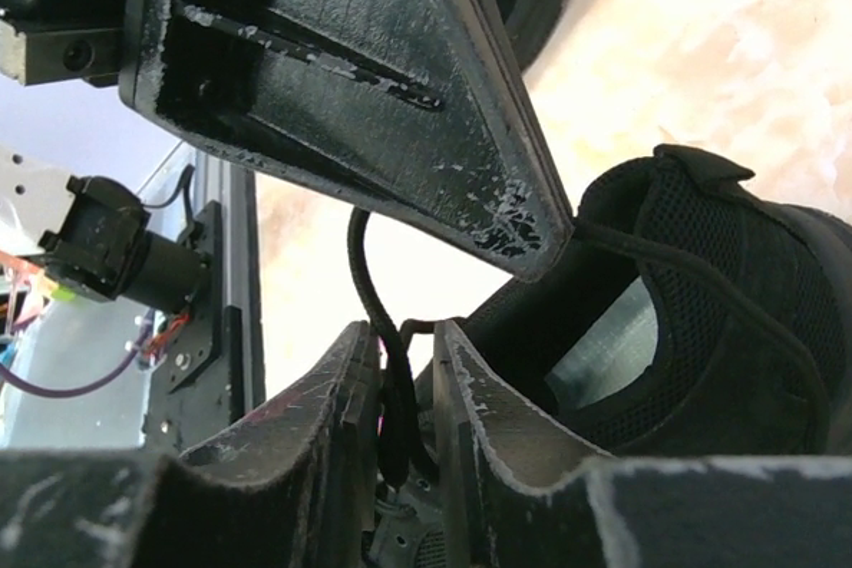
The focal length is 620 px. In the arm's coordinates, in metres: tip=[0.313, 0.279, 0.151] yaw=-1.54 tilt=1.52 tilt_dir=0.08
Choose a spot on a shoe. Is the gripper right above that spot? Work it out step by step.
Shoe: pixel (746, 340)
Going straight down, the gripper lands at: (647, 466)
Error right in the picture ≈ 0.063 m
Error up in the picture ≈ -0.004 m
Picture right, in the arm's axes = (cos(yaw), sin(yaw)) = (cos(-1.54), sin(-1.54)) = (0.031, -1.000)
Picture up, in the arm's axes = (-sin(yaw), cos(yaw)) = (1.000, 0.031)
Move = error right · picture right + error up · picture up = 0.063 · (0.031, -1.000) + (-0.004) · (1.000, 0.031) = (-0.002, -0.063) m
Goal = tip + move = (0.313, 0.279) + (-0.002, -0.063) = (0.311, 0.216) m
Length of the move = √((-0.002)² + (-0.063)²) = 0.063 m
Lined up (within 0.02 m)? 0.063 ≥ 0.02, so no
